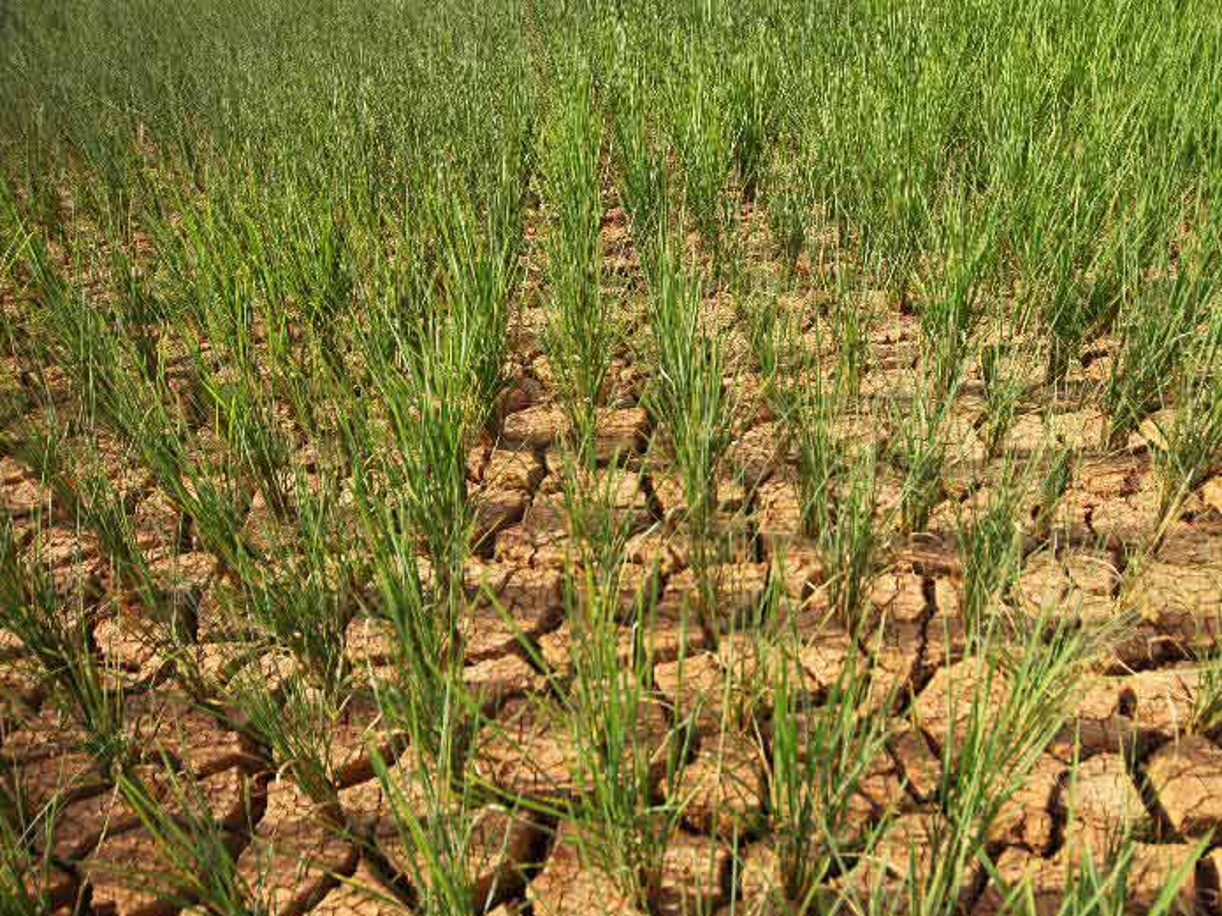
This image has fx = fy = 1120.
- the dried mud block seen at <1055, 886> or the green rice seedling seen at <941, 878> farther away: dried mud block
